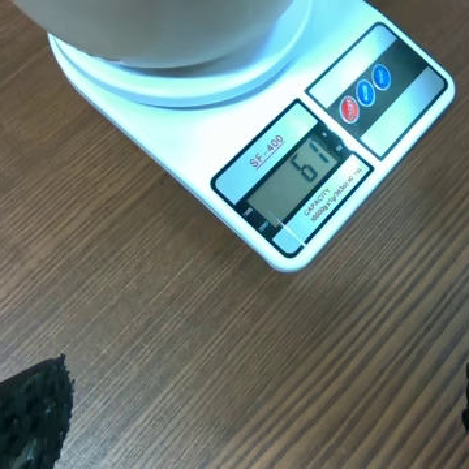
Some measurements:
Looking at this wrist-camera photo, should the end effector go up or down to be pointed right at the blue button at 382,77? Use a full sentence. Seen from the hand camera, aiming at the blue button at 382,77 calls for a shift up.
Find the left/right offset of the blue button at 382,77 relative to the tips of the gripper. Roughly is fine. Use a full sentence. Relative to the jaws, the side-to-side position of the blue button at 382,77 is 6 centimeters to the right.
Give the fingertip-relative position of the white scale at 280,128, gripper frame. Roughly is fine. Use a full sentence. The displacement from the fingertips to the white scale in the end-effector frame is 0 centimeters to the right, 3 centimeters up and 15 centimeters forward.
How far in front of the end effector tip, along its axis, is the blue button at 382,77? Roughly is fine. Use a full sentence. For the fingertips to be even with the blue button at 382,77, the arm must advance 18 centimeters.
